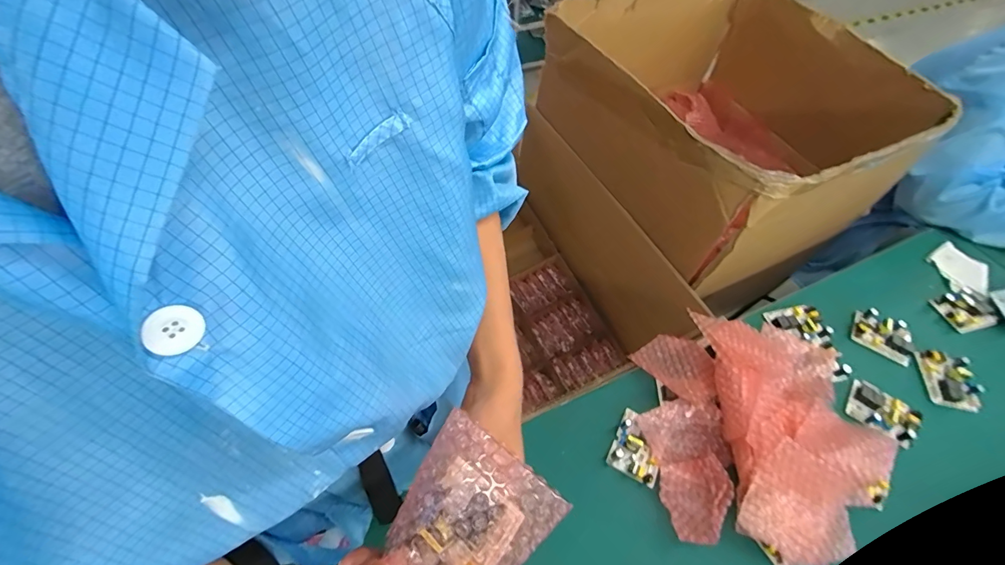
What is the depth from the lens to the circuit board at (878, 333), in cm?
67.5
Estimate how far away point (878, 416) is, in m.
0.585
